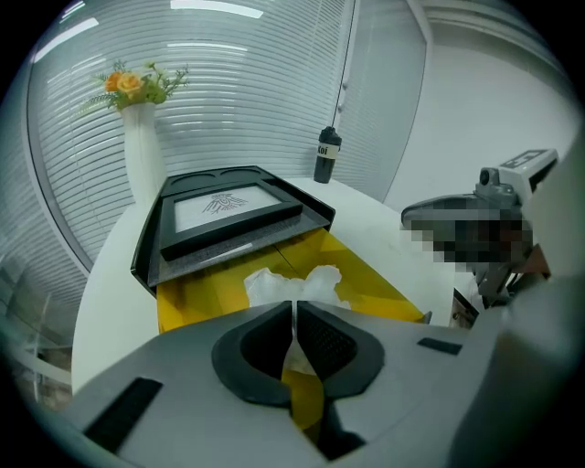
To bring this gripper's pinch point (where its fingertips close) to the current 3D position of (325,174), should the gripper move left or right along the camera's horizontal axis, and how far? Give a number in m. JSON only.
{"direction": "right", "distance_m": 0.118}

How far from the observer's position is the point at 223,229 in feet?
0.379

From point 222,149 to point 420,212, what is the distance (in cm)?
47.7

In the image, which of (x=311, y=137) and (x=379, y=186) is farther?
(x=379, y=186)

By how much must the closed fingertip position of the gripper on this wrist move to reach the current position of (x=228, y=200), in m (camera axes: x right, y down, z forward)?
(-0.089, -0.094, 0.049)

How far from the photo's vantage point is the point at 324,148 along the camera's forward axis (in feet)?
1.463

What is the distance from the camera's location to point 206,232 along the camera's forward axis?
0.345 ft

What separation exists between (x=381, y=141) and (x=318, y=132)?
576 millimetres

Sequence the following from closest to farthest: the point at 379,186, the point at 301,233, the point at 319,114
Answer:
the point at 301,233, the point at 319,114, the point at 379,186

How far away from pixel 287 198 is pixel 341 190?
393 mm

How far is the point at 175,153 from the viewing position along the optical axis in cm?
27.7

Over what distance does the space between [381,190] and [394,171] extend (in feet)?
0.817

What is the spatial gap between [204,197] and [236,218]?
0.244 feet

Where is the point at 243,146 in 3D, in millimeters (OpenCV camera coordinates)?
(-157, -274, 378)

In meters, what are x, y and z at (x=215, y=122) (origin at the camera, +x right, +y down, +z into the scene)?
(-0.218, -0.309, 0.292)

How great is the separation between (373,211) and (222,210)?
40.6 cm

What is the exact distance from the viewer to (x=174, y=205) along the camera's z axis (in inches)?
5.25

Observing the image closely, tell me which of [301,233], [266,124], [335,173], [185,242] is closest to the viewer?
[185,242]

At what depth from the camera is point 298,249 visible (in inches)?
7.91

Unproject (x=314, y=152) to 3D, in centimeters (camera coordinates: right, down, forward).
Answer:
(9.0, -34.6, 53.3)

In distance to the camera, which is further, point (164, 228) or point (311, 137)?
point (311, 137)

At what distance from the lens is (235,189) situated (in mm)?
188

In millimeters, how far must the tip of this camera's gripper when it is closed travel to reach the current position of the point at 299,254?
86

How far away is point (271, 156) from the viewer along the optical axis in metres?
0.450

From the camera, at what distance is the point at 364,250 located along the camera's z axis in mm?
234

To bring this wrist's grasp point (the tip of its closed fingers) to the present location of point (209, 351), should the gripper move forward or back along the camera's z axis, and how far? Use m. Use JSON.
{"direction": "back", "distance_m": 0.069}

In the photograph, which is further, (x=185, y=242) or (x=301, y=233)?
(x=301, y=233)
